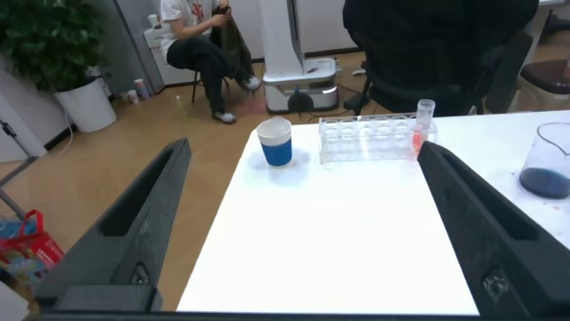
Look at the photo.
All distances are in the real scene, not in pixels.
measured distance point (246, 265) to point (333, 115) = 1.9 metres.
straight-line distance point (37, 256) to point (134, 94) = 2.2 metres.
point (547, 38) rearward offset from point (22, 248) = 1.7 metres.
